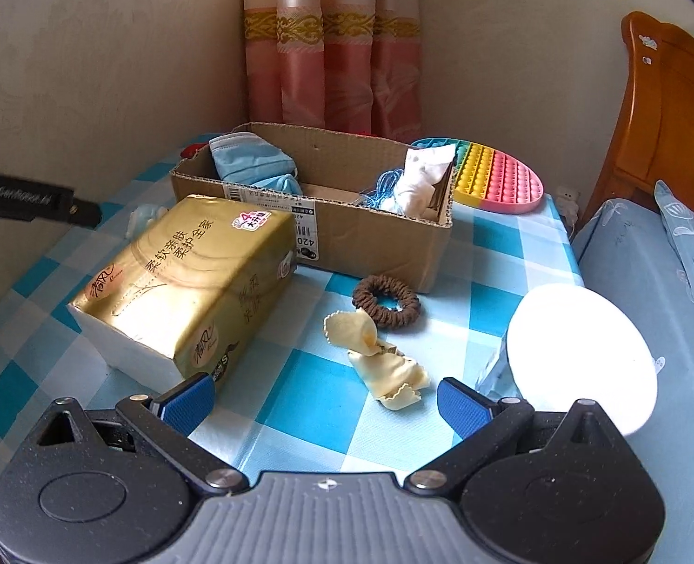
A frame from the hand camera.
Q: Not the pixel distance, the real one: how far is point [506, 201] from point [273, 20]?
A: 50.9 cm
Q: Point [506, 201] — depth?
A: 37.5 cm
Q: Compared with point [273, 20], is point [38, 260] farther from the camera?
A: no
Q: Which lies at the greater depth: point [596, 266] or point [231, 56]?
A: point [596, 266]
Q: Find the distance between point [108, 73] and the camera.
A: 29.8 cm
